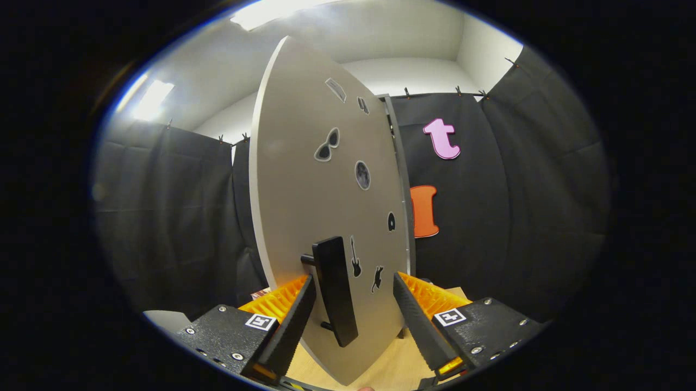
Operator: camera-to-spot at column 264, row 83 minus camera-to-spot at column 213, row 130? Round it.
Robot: Around -69 inches
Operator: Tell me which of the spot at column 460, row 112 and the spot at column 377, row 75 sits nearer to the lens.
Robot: The spot at column 460, row 112
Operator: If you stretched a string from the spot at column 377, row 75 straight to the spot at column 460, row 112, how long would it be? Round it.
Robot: Around 41 inches
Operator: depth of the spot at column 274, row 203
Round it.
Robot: Around 5 inches
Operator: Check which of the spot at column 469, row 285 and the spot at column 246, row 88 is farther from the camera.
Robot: The spot at column 246, row 88
